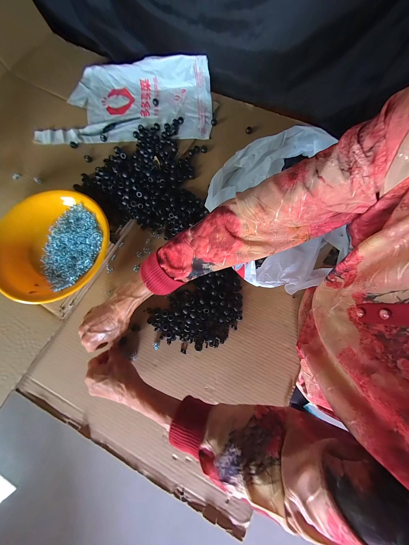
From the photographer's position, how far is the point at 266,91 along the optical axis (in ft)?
1.565

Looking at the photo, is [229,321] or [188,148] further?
[188,148]

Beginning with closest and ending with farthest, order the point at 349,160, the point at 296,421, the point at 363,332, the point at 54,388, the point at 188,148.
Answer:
the point at 349,160 < the point at 363,332 < the point at 296,421 < the point at 54,388 < the point at 188,148

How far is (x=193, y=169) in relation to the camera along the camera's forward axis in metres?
0.453

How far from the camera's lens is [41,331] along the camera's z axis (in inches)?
14.47

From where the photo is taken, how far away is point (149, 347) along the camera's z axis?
36.1 centimetres

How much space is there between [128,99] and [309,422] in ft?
2.669

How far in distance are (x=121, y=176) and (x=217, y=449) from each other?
0.531m

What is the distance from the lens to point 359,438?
17.6 centimetres

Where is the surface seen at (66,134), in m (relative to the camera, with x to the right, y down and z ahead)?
(-0.362, -0.362, 0.476)

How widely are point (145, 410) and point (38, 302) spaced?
28.3 cm

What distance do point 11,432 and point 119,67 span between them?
1941 mm

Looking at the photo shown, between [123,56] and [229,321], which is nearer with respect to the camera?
[229,321]

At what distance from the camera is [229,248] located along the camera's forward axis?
0.241 metres

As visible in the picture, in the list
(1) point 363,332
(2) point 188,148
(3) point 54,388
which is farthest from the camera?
(2) point 188,148

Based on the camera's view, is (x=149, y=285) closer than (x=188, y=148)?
Yes

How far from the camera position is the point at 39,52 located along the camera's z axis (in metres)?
0.528

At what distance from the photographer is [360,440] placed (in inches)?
6.86

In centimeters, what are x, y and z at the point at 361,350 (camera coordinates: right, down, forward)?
(17.9, 8.8, 20.6)

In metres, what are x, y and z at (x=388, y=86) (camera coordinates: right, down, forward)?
(0.366, -0.371, 0.361)

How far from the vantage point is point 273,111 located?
495mm

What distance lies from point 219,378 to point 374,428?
225 mm

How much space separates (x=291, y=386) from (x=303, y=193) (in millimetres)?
335
